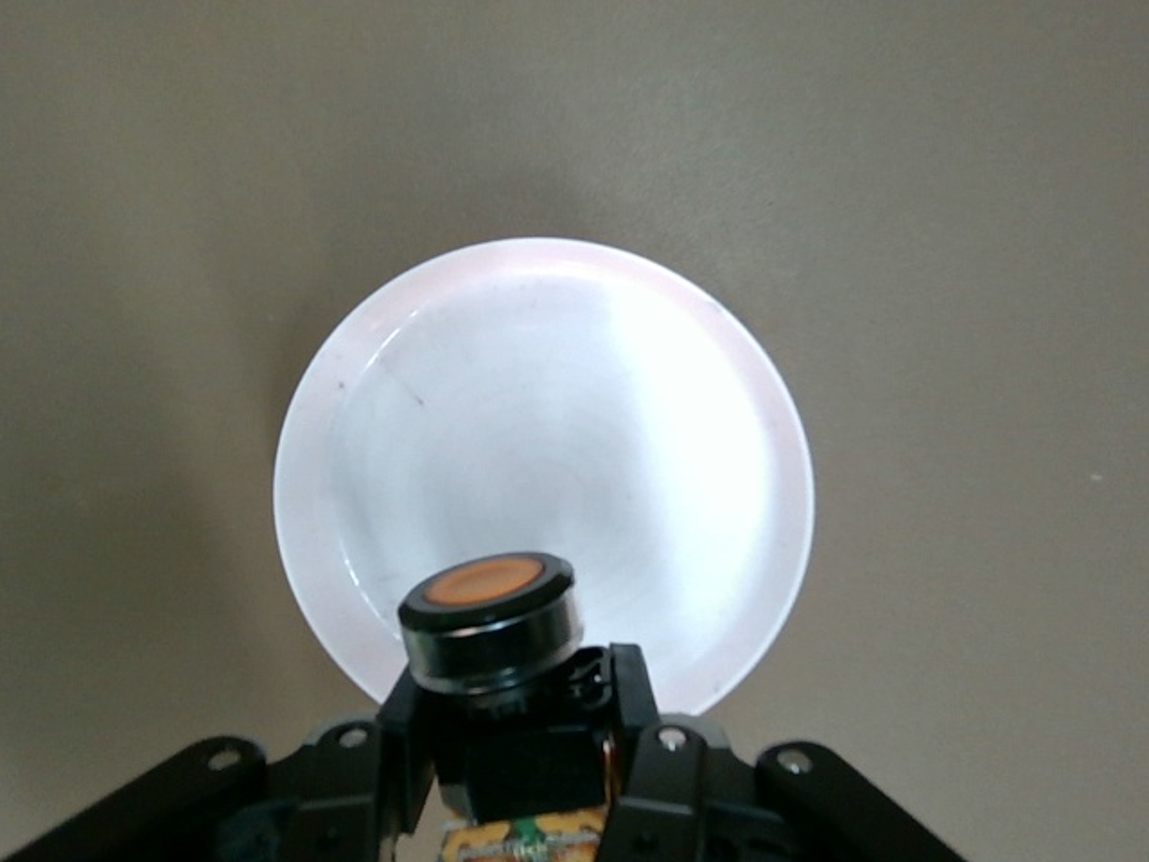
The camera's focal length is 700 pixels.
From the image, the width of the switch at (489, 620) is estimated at 3.4 cm.
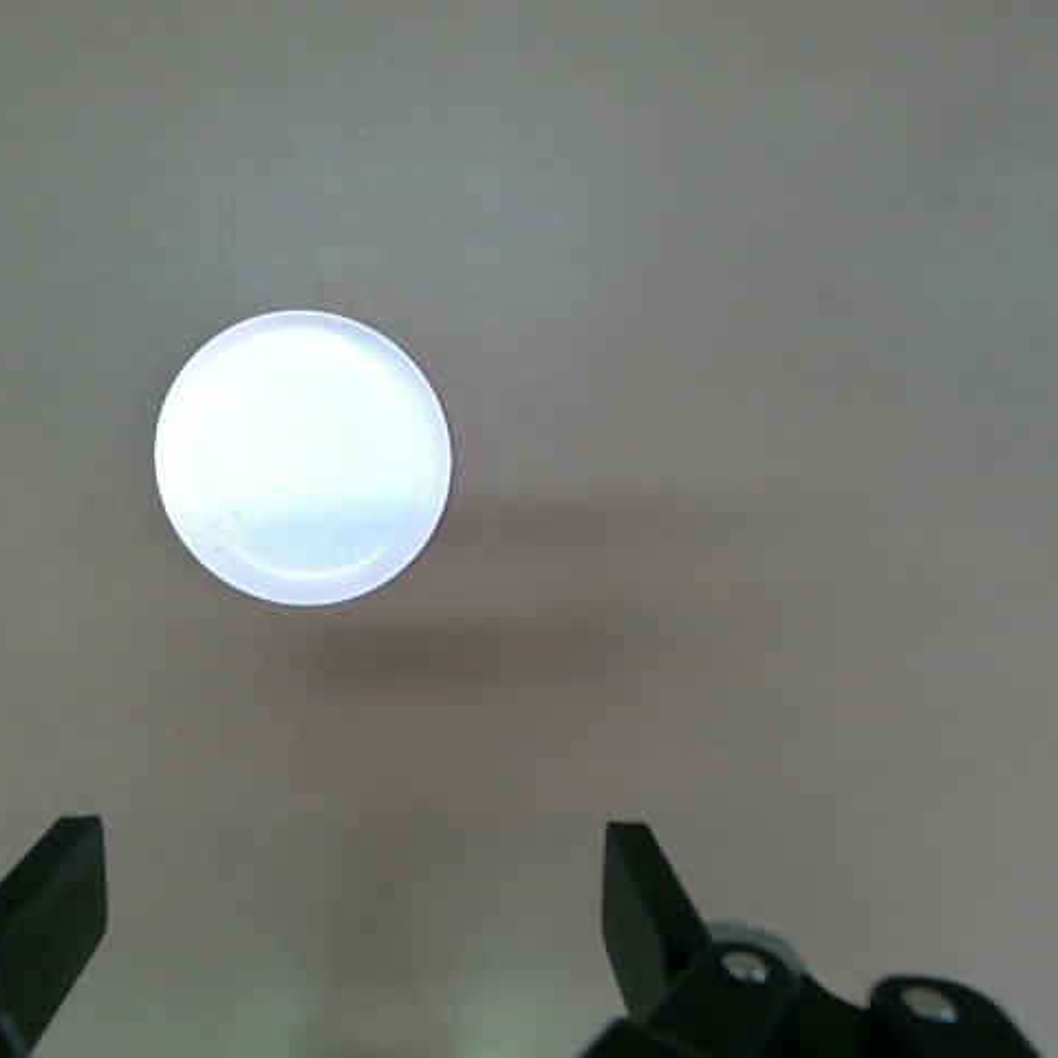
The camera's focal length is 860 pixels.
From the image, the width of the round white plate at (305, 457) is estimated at 18.6 cm.
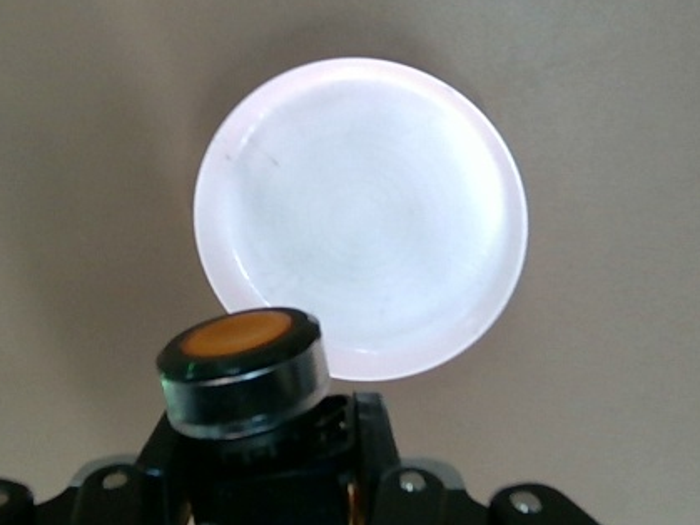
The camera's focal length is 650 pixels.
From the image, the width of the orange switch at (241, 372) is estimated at 3.4 cm.
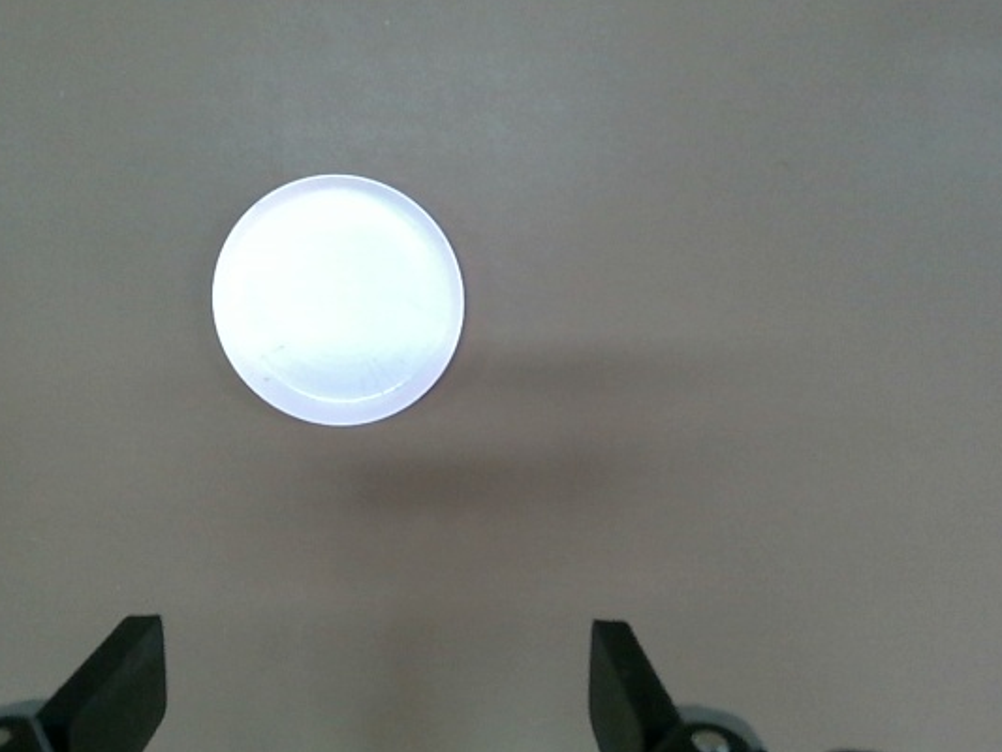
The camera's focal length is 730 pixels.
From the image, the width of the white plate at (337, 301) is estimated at 18.6 cm.
